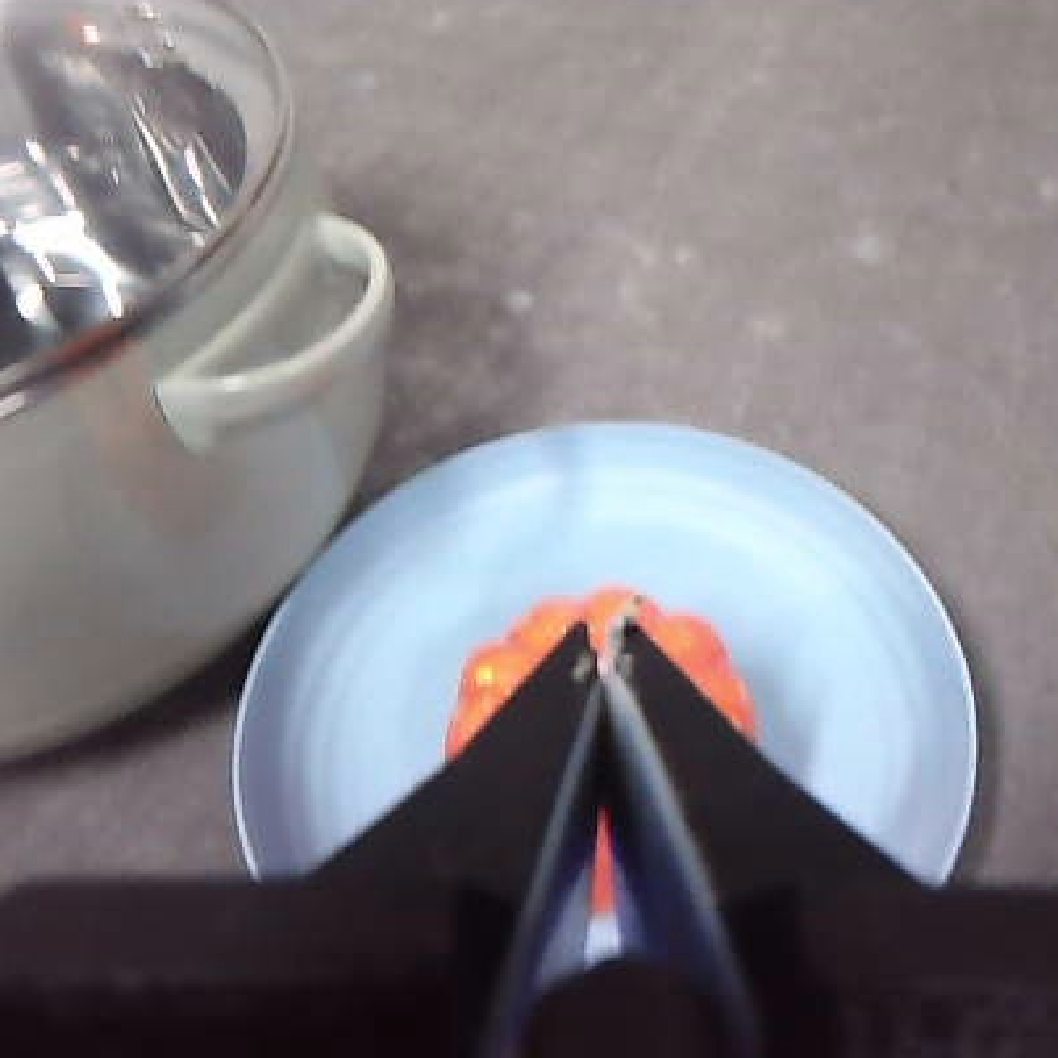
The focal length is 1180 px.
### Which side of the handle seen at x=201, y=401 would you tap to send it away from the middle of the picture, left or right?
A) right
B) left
A

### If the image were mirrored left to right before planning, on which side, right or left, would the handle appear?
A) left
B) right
B

